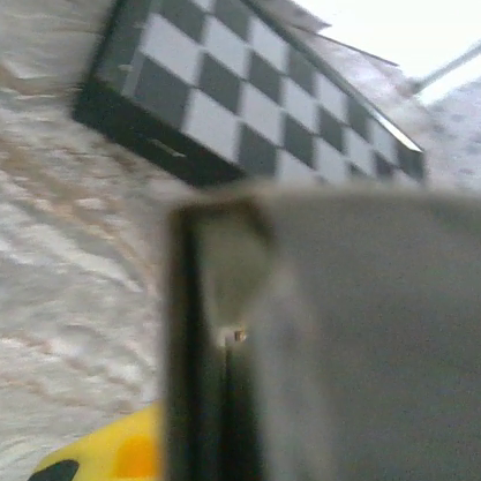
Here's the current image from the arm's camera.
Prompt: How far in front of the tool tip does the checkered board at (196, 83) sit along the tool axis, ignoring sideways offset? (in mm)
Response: 243 millimetres

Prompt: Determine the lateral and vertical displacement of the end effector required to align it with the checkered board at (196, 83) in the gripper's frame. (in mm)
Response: left: 15 millimetres, up: 37 millimetres

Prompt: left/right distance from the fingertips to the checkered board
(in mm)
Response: left: 15 millimetres

